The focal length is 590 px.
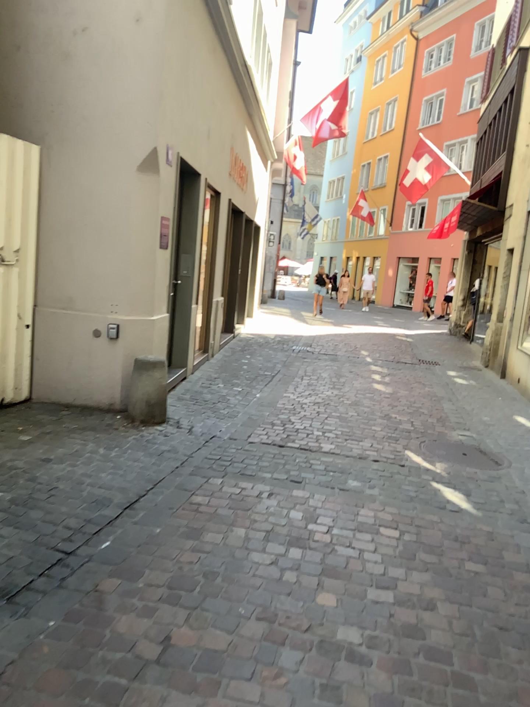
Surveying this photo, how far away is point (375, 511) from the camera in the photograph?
3555 millimetres

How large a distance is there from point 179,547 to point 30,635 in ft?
2.80

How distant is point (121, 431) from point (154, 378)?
0.51m

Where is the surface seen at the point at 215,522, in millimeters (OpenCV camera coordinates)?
(-275, 922, 3178)

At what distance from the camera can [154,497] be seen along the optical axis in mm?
3438

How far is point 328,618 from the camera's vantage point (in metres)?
2.38

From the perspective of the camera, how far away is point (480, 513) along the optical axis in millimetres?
3707

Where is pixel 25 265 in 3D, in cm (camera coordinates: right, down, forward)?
(-203, -72, 493)

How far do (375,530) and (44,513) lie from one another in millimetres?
1785

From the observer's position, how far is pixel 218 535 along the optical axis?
3.02m

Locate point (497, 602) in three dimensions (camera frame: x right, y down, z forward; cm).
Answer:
(104, 113, 266)

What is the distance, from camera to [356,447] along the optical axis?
4.78m

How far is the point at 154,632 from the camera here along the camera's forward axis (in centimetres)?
218

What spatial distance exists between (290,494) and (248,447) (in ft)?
3.10

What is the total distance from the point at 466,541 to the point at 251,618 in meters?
1.50

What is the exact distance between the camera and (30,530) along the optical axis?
2.88 metres

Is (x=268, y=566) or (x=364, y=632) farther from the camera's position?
(x=268, y=566)

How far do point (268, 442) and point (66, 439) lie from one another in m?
1.55

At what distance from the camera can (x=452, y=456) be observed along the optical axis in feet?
15.8
